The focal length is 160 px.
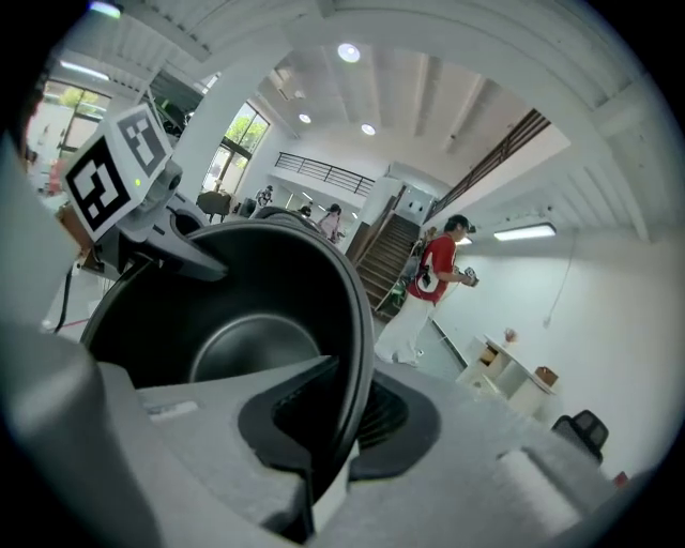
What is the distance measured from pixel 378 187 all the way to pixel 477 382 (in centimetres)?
306.9

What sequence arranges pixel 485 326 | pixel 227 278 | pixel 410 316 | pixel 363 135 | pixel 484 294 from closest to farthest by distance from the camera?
1. pixel 227 278
2. pixel 410 316
3. pixel 485 326
4. pixel 484 294
5. pixel 363 135

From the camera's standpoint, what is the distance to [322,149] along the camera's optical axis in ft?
18.66

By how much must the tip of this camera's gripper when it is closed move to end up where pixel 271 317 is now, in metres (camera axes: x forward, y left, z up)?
(0.075, 0.081, 0.003)

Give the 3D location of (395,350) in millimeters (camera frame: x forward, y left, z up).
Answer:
(1636, -563, -824)

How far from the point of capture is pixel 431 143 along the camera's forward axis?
459.7 cm

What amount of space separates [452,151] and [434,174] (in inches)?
45.73

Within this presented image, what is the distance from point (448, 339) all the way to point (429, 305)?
2387 millimetres

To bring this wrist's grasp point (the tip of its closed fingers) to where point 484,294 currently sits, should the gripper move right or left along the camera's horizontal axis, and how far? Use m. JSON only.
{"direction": "right", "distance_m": 2.686}

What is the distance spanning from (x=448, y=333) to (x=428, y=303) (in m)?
2.49

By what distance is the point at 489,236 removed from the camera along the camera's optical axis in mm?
2762

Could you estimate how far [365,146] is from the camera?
534.6 centimetres

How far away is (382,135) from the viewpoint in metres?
5.01

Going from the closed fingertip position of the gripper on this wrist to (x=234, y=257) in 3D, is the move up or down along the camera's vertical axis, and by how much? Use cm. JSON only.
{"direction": "up", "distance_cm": 7.5}

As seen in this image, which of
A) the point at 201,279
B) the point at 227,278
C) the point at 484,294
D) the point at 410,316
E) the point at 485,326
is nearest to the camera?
the point at 201,279

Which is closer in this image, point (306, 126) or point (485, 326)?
point (485, 326)

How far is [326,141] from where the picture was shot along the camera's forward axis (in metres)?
5.54

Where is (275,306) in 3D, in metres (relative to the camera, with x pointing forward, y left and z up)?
(0.183, 0.082, -0.037)

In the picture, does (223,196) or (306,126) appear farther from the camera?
(306,126)

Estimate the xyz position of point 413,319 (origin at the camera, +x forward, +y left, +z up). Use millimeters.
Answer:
(1476, -678, -429)

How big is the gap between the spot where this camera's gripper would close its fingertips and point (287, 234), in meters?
0.11

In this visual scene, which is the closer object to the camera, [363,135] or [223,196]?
[223,196]

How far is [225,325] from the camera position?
0.17 meters

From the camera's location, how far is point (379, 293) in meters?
2.97

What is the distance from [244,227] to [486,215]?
328.3 cm

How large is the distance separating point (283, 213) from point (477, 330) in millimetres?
3302

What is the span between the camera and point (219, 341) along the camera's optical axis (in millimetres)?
162
